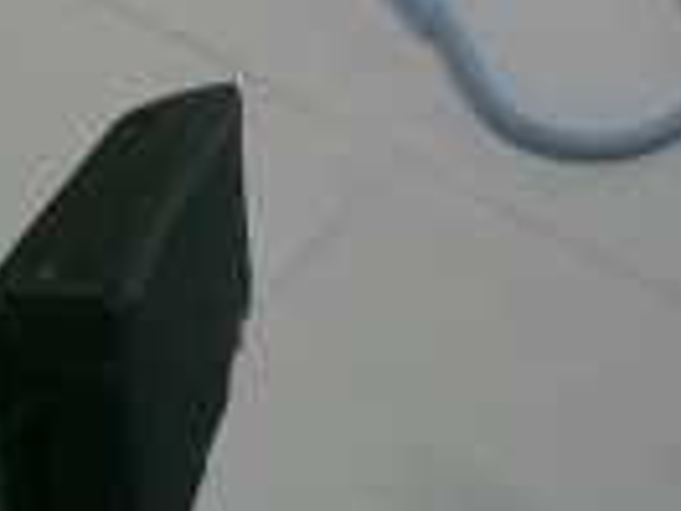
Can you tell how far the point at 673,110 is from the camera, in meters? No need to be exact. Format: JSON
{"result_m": 0.19}
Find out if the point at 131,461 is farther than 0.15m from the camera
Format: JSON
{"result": false}
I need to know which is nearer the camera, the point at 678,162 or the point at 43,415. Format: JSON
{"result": "point at 43,415"}
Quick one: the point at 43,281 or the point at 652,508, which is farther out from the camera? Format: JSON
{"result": "point at 652,508"}
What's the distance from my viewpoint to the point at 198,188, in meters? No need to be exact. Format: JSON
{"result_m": 0.09}
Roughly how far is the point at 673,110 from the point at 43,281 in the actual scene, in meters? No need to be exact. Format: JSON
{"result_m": 0.15}
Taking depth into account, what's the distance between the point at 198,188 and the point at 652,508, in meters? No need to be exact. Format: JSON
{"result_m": 0.10}
